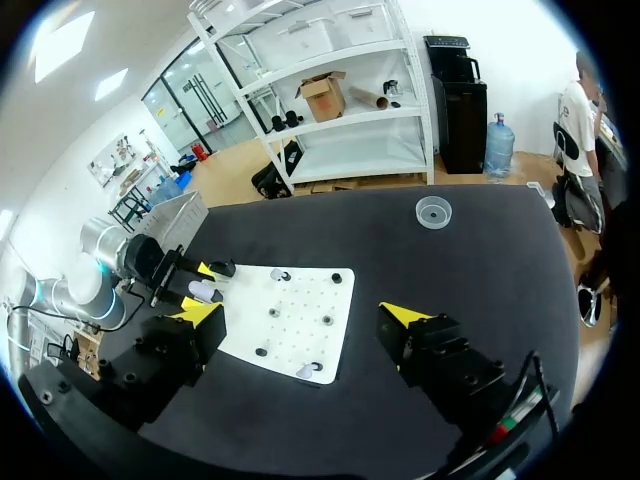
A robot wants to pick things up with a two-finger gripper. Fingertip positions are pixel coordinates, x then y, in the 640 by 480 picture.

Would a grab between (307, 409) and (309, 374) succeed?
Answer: No

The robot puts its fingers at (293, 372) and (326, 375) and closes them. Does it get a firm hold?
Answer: Yes

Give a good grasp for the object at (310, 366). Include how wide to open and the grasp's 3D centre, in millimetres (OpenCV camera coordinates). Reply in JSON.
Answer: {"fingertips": [[310, 385], [312, 355]], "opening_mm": 39, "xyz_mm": [4, 161, 210]}

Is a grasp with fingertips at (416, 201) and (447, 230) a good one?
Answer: Yes

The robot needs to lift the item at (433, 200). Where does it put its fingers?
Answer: [[409, 210], [457, 216]]

